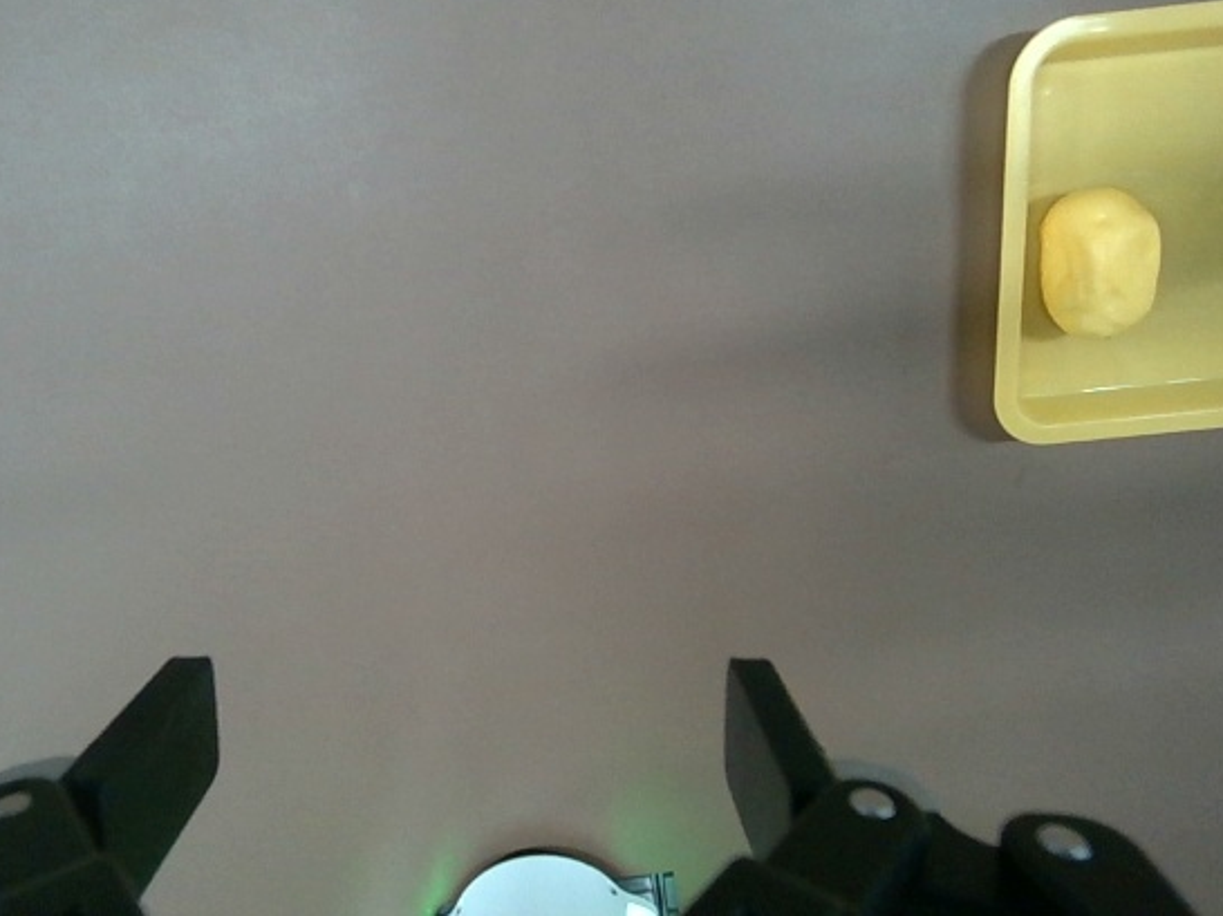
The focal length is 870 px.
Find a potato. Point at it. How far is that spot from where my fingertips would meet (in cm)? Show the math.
Where the fingertips would meet: at (472, 716), depth ≈ 16.4 cm
Potato: at (1100, 258), depth ≈ 50.9 cm
Ahead = object depth − fingertip depth = 50.9 − 16.4 = 34.5 cm
Right of the fingertips ≈ 35.0 cm
Down from the fingertips ≈ -13.9 cm
Total distance = √(ahead² + right² + down²) = √(34.5² + 35.0² + (-13.9)²) = 51.1 cm
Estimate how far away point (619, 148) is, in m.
0.533
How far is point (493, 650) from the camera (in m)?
0.623
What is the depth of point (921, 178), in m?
0.538
